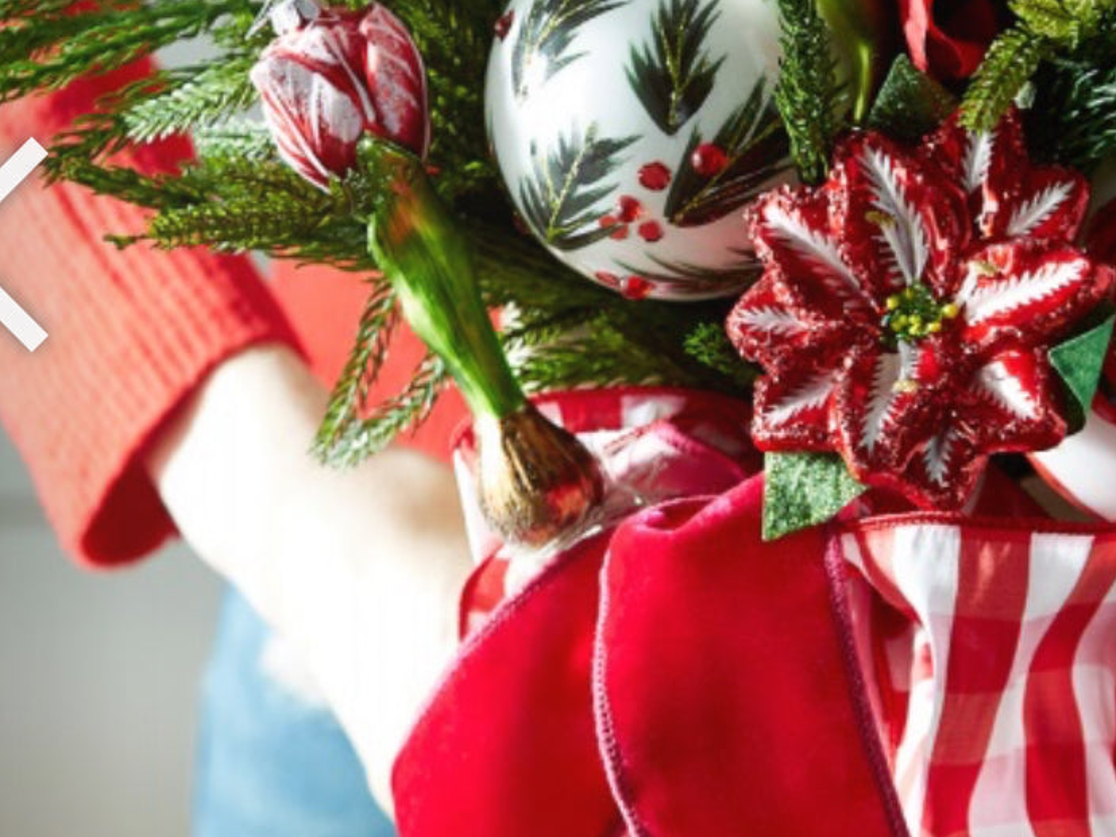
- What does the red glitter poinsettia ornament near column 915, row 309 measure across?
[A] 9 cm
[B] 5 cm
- A
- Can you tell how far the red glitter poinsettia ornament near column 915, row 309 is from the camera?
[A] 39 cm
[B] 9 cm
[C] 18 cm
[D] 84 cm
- D
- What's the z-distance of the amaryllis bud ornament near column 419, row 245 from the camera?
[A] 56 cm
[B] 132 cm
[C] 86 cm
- C
